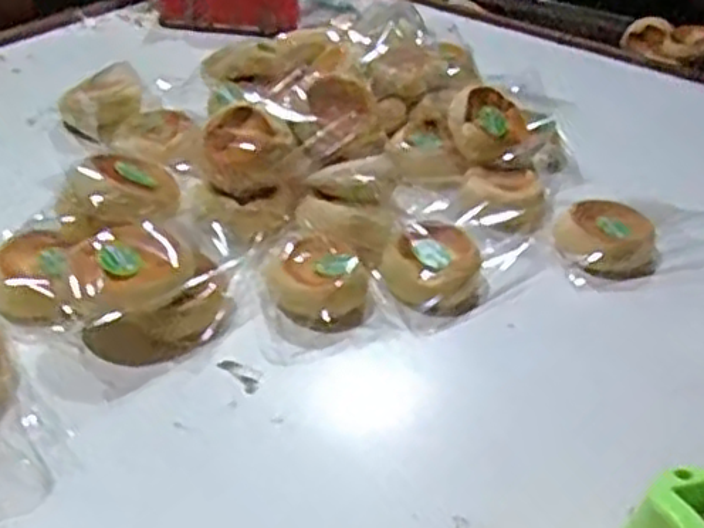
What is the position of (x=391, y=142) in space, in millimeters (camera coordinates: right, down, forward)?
(44, -136, 959)

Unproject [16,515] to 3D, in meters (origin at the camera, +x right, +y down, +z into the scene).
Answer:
(-0.219, 0.165, 0.564)

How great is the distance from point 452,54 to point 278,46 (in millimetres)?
291

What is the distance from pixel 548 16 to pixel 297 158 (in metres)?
1.280

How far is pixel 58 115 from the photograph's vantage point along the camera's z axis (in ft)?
3.369

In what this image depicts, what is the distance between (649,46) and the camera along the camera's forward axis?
5.480ft

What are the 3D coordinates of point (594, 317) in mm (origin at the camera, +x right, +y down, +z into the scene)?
(228, 50, 804)

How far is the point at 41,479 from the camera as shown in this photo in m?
0.590

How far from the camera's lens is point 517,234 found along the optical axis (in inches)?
34.22

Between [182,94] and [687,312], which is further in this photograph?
[182,94]

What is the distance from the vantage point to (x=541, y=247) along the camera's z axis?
860 mm

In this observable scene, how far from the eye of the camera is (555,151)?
39.40 inches

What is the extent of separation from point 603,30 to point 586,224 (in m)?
1.132

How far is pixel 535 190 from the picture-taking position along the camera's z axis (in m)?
0.910

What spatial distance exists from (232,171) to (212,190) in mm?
29

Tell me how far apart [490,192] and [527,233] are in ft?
0.222

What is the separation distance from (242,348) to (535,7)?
152.2 centimetres

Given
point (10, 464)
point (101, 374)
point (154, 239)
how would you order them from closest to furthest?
point (10, 464)
point (101, 374)
point (154, 239)

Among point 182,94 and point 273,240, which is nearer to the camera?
point 273,240

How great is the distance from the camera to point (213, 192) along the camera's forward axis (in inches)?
32.31

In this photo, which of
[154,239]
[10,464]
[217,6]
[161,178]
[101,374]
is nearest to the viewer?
[10,464]

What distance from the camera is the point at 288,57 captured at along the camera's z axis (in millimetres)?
1014

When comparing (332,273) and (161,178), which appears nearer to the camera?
(332,273)
